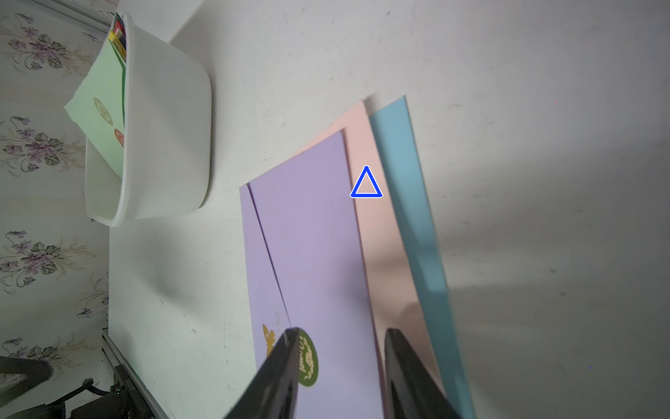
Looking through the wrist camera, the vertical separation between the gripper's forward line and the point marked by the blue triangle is 0.05m up.
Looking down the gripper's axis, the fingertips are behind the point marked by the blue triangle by 0.05m.
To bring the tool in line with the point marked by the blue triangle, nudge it right.
